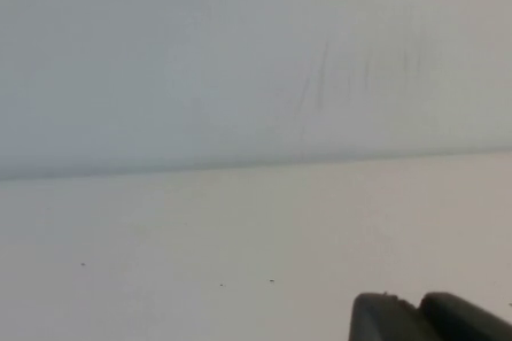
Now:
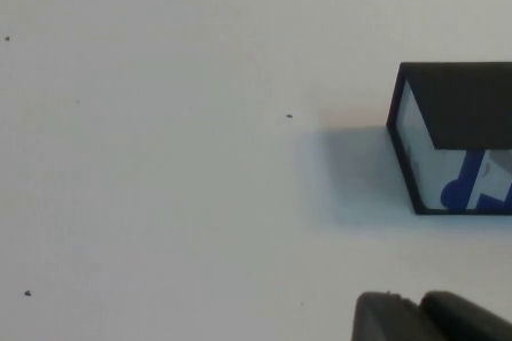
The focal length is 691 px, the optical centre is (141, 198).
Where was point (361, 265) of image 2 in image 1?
out of view
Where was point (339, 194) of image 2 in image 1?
out of view
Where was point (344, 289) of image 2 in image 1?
out of view
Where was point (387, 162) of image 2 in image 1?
out of view
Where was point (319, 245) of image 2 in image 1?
out of view
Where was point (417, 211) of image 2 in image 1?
out of view
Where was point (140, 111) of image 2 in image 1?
out of view
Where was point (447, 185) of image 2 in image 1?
out of view
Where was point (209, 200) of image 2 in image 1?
out of view
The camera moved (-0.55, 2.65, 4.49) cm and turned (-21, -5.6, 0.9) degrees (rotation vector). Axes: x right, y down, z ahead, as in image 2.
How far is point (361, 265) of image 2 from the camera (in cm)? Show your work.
Same point in image 1: out of view, so can't triangulate
Depth by eye ≈ 31.1 cm
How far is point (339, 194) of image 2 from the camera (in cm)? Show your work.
Same point in image 1: out of view, so can't triangulate
Depth by eye ≈ 34.6 cm
